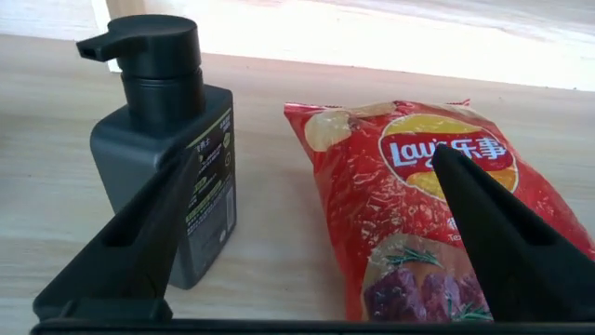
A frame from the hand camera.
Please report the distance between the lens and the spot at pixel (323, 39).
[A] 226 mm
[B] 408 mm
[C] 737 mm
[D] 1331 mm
B
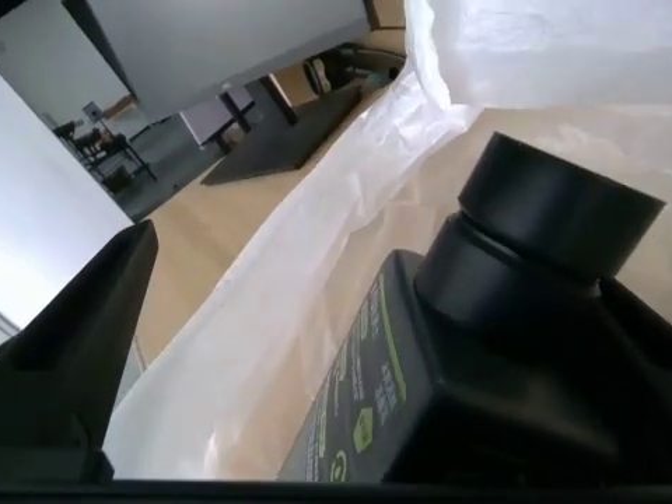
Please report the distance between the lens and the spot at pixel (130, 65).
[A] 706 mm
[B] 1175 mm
A
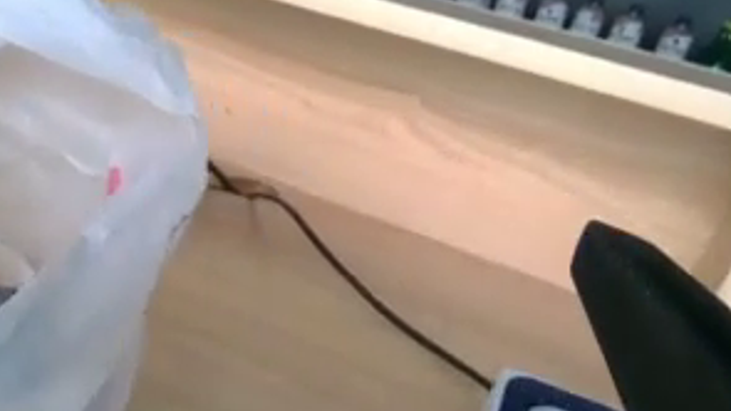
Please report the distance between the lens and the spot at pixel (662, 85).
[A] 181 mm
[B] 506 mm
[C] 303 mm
B
